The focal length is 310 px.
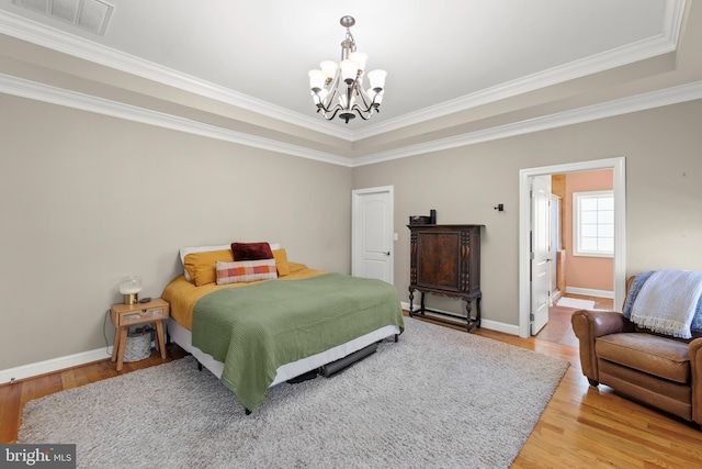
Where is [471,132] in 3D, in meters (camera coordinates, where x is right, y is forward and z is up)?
(1.59, 4.08, 1.35)

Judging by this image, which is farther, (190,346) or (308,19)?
(190,346)

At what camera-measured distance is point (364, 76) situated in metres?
3.17

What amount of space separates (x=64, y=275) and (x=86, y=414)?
56.6 inches

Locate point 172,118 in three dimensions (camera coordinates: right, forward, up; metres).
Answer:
(-2.05, 3.56, 1.34)

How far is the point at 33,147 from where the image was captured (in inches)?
111

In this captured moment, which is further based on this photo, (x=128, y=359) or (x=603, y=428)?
(x=128, y=359)

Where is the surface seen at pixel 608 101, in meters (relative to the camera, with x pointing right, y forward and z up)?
(2.58, 3.10, 1.33)

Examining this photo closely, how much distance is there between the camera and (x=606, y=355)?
2477mm

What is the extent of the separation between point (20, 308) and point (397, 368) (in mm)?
3466

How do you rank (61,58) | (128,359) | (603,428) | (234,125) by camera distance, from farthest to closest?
(234,125) > (128,359) > (61,58) > (603,428)

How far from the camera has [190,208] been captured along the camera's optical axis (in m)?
3.78

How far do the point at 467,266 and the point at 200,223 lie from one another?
3.45 m

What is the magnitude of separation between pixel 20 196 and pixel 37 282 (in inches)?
31.3

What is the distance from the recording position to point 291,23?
94.0 inches

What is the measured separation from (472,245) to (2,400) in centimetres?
474

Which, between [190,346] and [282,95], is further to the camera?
[282,95]

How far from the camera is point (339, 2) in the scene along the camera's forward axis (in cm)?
217

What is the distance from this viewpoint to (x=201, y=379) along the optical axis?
2.74 meters

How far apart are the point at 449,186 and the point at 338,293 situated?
2.47m

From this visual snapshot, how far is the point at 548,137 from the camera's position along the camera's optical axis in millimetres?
3586

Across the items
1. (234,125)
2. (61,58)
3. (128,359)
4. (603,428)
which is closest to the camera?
(603,428)

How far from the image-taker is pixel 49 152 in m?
2.89
